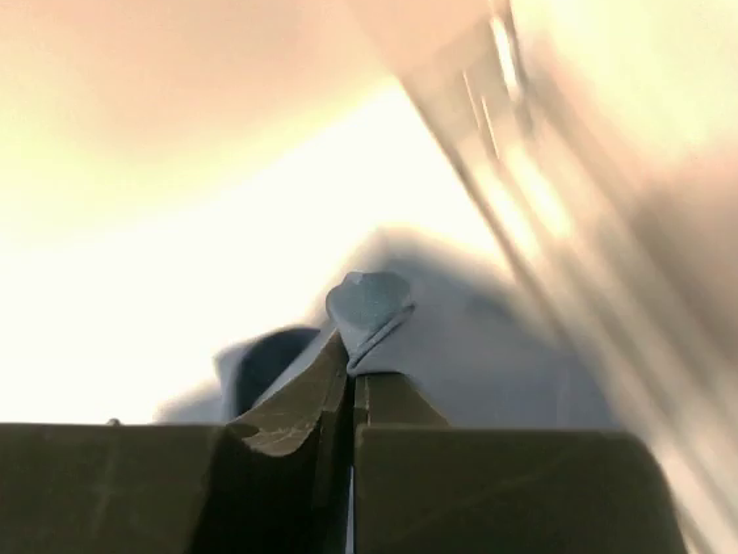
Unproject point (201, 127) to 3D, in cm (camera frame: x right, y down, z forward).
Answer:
(-11.2, -10.0, 34.4)

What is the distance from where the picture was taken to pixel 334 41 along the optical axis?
13.00 inches

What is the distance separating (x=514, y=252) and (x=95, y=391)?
1.302 ft

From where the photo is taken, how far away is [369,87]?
1.290 ft

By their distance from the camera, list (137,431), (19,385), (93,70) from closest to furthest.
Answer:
(137,431) → (93,70) → (19,385)

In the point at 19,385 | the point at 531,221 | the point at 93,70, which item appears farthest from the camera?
the point at 19,385

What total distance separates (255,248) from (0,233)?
0.580 feet

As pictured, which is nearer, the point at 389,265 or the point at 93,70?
the point at 93,70

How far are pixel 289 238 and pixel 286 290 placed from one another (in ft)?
0.143

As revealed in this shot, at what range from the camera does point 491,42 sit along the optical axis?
40.2 cm

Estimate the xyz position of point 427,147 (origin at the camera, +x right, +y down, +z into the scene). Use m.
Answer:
(0.045, -0.100, 0.397)

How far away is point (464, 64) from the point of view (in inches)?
16.18

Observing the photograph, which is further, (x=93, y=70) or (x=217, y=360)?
(x=217, y=360)

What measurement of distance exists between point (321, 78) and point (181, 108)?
0.097 meters

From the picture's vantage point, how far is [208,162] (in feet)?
1.244

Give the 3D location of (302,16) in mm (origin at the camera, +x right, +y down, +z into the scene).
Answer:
(-39, -153, 299)

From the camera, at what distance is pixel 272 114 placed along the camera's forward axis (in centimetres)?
36.7

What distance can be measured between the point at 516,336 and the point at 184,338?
0.282m

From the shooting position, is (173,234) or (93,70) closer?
(93,70)

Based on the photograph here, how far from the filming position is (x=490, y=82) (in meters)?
0.401

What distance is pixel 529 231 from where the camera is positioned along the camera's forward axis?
1.199 ft

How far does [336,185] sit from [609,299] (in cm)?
22.2

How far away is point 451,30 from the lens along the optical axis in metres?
0.379
